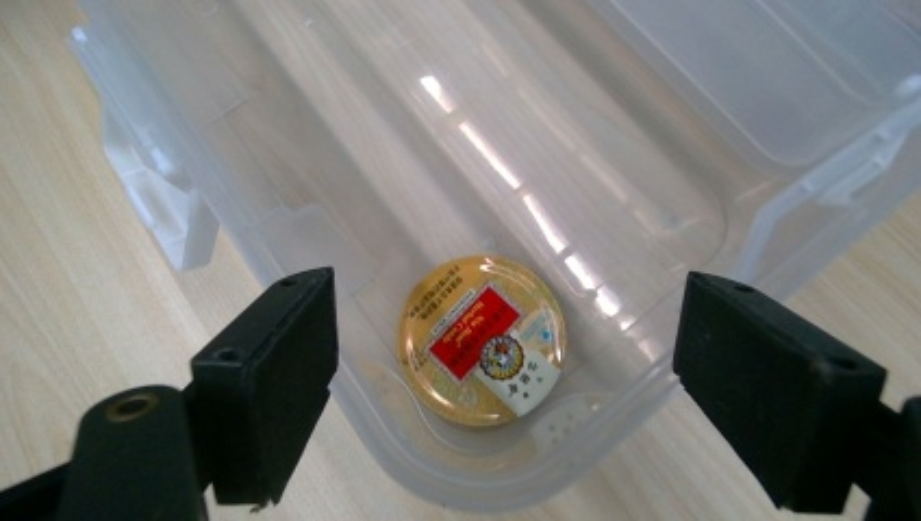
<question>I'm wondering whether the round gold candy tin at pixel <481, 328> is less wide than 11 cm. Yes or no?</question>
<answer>Yes.</answer>
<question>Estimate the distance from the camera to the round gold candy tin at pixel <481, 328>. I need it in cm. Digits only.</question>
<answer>19.6</answer>
